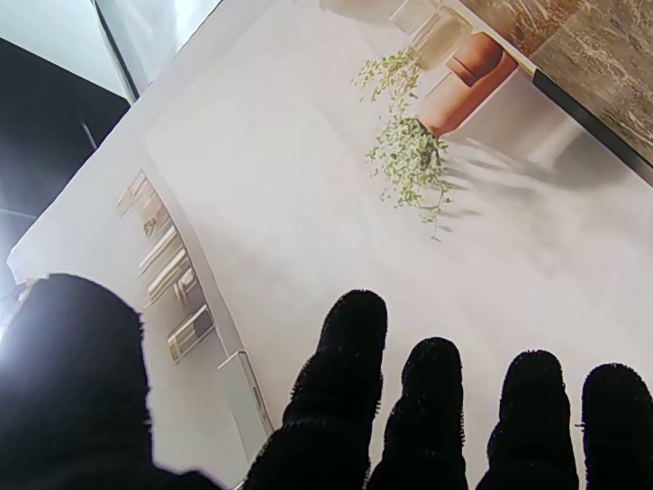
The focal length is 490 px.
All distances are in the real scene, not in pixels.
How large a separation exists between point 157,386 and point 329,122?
1.969ft

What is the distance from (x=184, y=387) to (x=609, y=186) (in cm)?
78.7

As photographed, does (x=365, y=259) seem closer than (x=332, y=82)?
Yes

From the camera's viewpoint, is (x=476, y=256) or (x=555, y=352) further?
(x=476, y=256)

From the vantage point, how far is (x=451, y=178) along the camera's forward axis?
2.315 ft

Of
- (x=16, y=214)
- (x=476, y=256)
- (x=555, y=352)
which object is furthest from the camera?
(x=16, y=214)

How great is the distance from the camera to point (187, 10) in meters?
2.690

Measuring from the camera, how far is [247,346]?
2.865 ft

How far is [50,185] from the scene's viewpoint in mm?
3461

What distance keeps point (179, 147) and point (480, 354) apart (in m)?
0.806

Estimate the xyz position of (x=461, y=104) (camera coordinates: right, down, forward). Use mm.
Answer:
(201, -208, 717)

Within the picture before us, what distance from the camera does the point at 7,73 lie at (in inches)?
150.20

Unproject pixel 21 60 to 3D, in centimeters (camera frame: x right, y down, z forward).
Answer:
(-227.1, -137.7, 398.8)

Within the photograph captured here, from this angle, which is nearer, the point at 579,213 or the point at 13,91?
the point at 579,213

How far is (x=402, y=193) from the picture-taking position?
29.60 inches

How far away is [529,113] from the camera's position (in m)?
0.655

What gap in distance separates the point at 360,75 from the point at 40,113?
365.2 cm

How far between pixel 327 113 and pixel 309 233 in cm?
21.9

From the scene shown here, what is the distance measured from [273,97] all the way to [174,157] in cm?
28.7

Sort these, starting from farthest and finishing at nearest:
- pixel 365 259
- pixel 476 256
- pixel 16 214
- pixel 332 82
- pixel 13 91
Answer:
pixel 13 91 > pixel 16 214 > pixel 332 82 > pixel 365 259 > pixel 476 256

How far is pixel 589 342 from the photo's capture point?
0.546m

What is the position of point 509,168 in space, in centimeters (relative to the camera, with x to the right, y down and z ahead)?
(25.2, -10.4, 65.5)

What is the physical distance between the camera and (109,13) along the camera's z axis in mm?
3186
